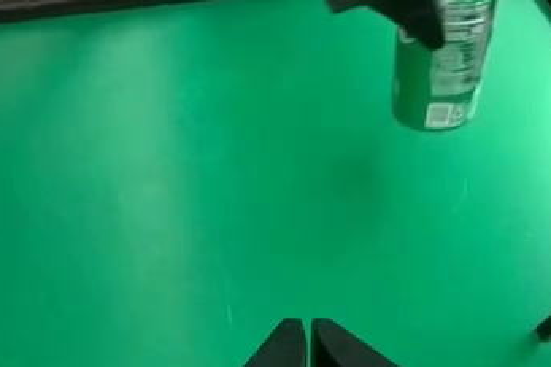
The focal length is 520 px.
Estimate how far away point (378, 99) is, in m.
0.495
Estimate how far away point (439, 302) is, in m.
0.390
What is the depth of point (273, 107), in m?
0.488
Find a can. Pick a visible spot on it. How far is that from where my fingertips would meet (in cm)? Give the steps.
Where the fingertips would meet: at (316, 343), depth ≈ 10.9 cm
Can: at (437, 77), depth ≈ 36.0 cm
Forward = object depth - fingertip depth = 36.0 - 10.9 = 25.1 cm
Right of the fingertips ≈ 10.9 cm
Down from the fingertips ≈ -14.3 cm
Straight-line distance = √(forward² + right² + down²) = √(25.1² + 10.9² + (-14.3)²) = 30.9 cm
